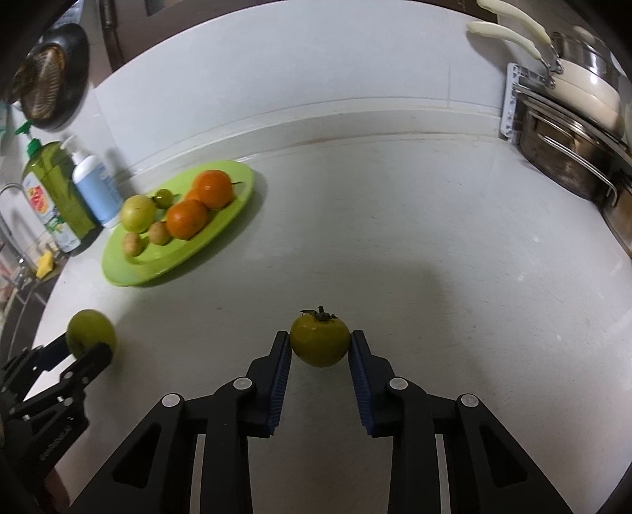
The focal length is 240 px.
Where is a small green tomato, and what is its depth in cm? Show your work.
Position in the image: (320, 340)
Edge pixels: (294, 320), (344, 356)
Size in pixels = √((344 - 294)² + (356 - 320)²) = 62 px
Physical size ≈ 2.9 cm
Depth = focal length × physical size / size in pixels = 240 × 2.9 / 62 = 11.2 cm
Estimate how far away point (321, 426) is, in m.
0.112
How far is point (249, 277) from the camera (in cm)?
18.5
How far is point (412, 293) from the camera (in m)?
0.157
